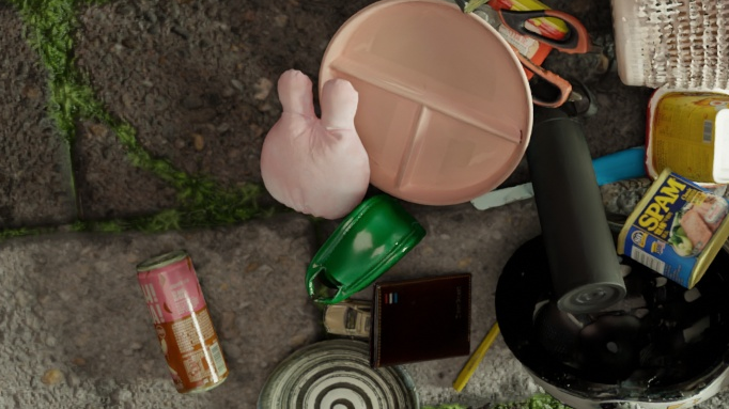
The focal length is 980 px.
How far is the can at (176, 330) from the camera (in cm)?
104.6
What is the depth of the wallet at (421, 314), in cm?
106.8
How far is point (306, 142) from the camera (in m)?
0.995
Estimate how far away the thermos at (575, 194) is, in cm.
98.8
